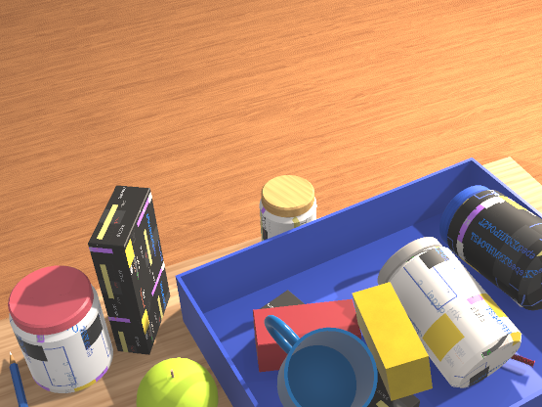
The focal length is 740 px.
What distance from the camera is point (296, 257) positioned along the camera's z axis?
862 mm

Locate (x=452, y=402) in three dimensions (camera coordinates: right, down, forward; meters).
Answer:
(0.183, 0.200, 0.742)

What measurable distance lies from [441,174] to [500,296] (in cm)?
16.3

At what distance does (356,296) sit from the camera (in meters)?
0.731

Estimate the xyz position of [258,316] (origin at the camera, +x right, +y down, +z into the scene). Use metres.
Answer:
(-0.013, 0.118, 0.774)

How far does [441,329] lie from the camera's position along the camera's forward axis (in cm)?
71.6

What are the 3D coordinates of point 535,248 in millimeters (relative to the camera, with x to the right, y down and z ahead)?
(257, 44, 718)

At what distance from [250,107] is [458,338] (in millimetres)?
1797

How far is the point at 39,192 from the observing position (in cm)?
213.8

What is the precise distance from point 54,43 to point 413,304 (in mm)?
2367

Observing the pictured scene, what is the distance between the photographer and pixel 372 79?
2.528 m

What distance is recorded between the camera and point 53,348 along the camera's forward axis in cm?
71.2

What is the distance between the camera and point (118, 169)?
220.5 centimetres

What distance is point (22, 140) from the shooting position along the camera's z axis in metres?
2.332

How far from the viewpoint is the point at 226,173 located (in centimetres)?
217.4

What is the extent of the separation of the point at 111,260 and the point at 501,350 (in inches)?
15.10
